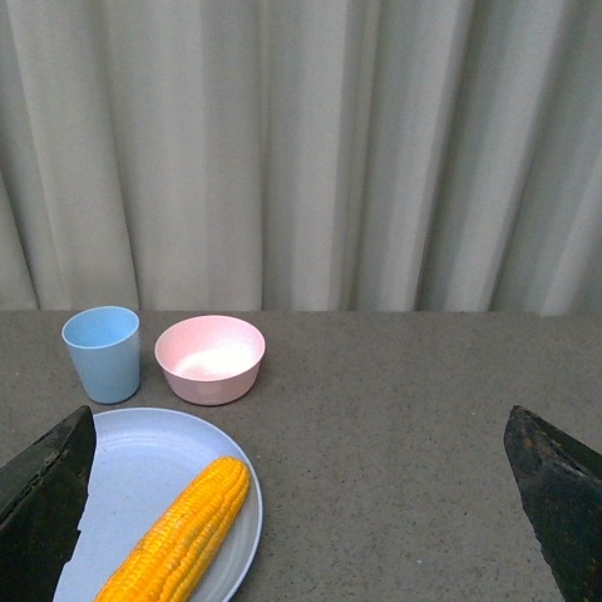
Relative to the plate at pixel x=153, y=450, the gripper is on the right.
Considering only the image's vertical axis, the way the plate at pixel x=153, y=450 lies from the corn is up.
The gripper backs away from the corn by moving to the right.
